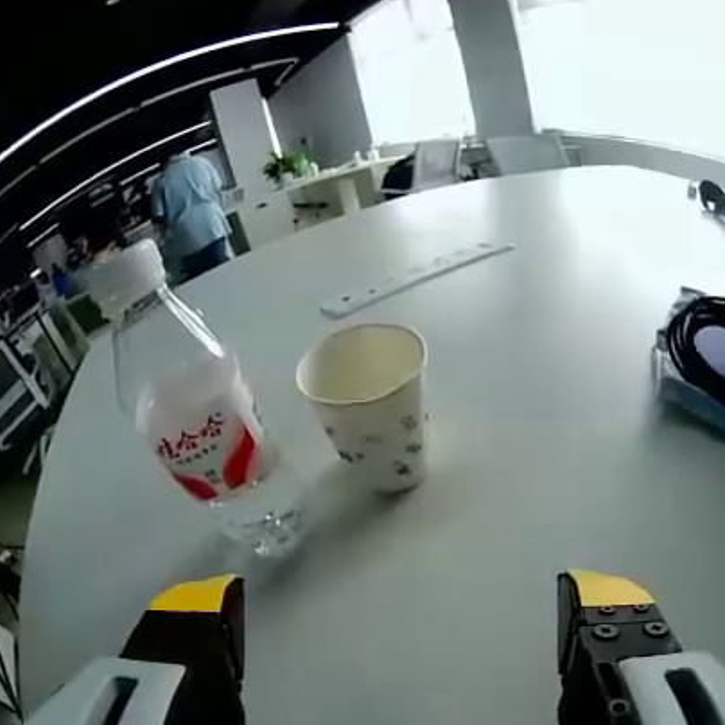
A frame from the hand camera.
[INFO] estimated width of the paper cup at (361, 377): 52 mm
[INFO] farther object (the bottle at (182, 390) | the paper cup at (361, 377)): The paper cup
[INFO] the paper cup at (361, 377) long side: 86 mm
